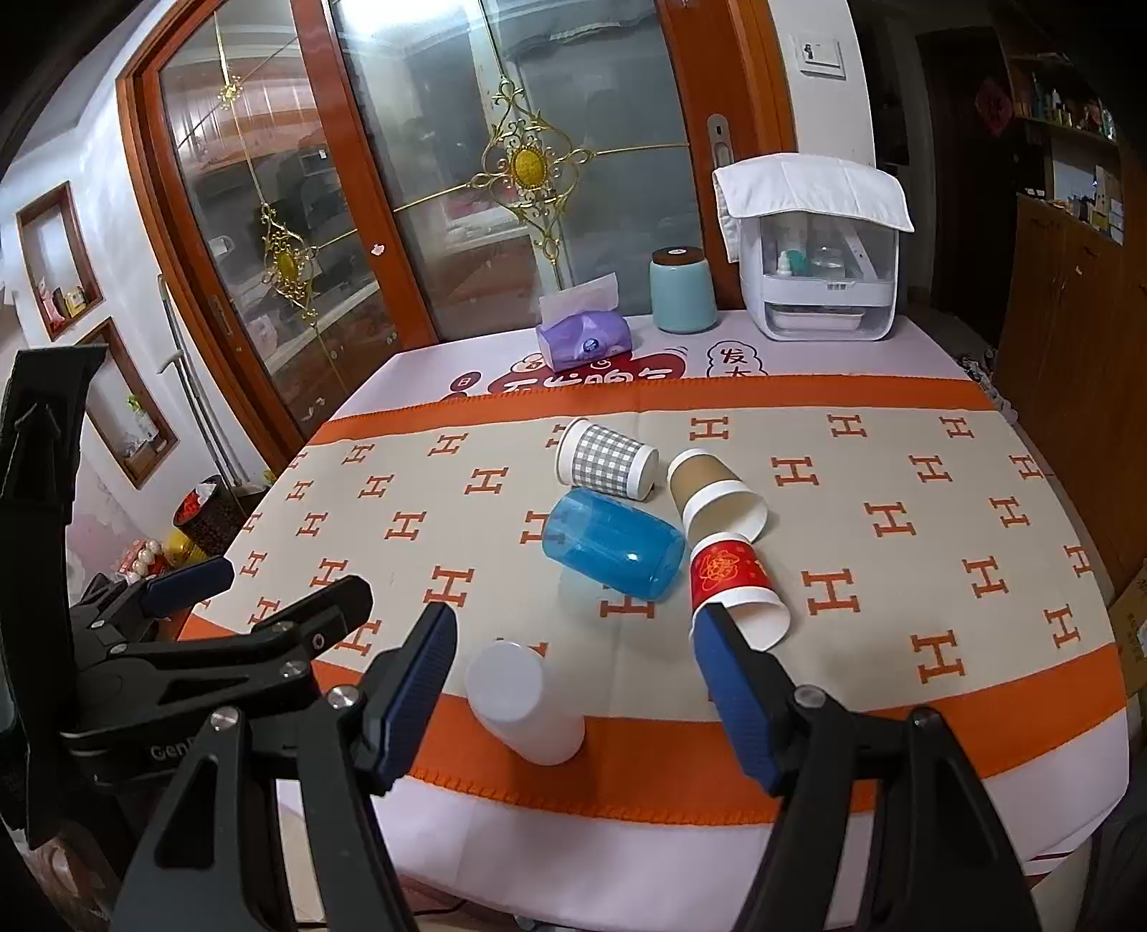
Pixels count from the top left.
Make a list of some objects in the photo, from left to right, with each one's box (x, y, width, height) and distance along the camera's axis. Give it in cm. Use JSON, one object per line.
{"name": "woven basket", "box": [173, 475, 72, 81], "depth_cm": 112.9}
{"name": "white plastic cup", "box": [465, 641, 120, 125], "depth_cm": 22.6}
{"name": "purple tissue pack", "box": [536, 310, 96, 63], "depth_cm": 65.0}
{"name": "blue transparent cup", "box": [542, 488, 143, 113], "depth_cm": 33.2}
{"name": "checkered paper cup", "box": [556, 418, 103, 82], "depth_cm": 41.5}
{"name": "light blue canister", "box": [649, 247, 69, 86], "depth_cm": 64.7}
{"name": "white plastic cup", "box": [668, 449, 100, 94], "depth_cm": 32.9}
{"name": "red paper cup", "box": [690, 533, 101, 117], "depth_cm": 28.7}
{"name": "white cloth", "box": [713, 153, 201, 109], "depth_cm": 45.1}
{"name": "white storage box", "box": [714, 153, 199, 188], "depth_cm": 50.5}

